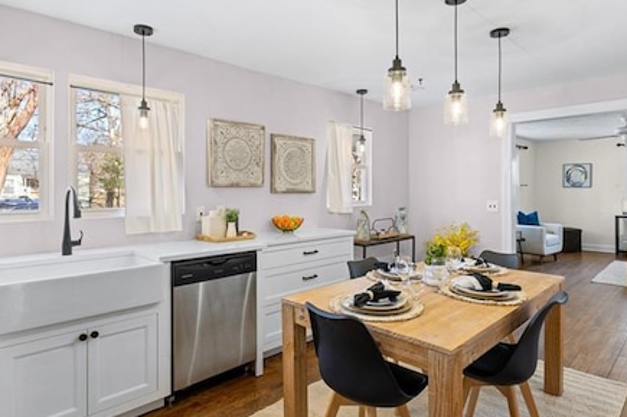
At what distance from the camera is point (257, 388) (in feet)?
9.44

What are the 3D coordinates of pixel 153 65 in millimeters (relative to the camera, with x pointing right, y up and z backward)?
(-1233, 1103, -3057)

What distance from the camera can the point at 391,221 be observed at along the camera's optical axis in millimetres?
5196

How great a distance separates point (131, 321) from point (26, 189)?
1148mm

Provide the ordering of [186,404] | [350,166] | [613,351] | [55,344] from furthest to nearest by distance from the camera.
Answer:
1. [350,166]
2. [613,351]
3. [186,404]
4. [55,344]

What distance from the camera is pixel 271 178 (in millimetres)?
3915

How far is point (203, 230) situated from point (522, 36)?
9.26 ft

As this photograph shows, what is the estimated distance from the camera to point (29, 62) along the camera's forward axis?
2509 mm

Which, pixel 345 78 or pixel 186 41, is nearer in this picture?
pixel 186 41

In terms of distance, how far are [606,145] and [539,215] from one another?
1914 mm

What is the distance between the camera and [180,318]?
8.62 feet

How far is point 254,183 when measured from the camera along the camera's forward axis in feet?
12.2

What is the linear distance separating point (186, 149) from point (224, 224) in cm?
68

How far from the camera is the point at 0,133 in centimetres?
256

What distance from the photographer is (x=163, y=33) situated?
284cm

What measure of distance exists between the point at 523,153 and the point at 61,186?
8.67 m

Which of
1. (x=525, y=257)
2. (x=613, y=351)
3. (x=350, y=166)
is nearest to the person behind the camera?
(x=613, y=351)

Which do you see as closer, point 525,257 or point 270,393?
point 270,393

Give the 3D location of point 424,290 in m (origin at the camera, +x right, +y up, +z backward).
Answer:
(0.62, -0.45, -2.29)

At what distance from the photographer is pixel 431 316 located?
186 cm

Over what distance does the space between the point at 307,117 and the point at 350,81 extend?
580 millimetres

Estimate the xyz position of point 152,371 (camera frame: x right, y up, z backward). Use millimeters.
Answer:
(-988, -989, -2522)

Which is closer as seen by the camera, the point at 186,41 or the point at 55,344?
the point at 55,344
